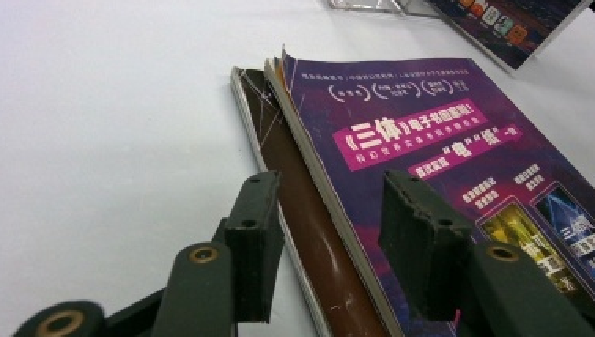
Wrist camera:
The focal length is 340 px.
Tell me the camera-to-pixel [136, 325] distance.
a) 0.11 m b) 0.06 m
b
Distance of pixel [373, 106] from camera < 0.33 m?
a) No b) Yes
b
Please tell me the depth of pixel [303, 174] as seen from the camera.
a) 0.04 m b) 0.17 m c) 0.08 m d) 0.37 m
b
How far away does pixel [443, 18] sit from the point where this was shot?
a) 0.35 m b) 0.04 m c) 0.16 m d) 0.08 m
a
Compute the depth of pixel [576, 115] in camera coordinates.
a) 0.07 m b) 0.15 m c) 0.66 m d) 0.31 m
d
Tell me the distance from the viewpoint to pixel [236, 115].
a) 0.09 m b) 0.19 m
b
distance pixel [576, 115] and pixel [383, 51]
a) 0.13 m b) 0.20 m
b
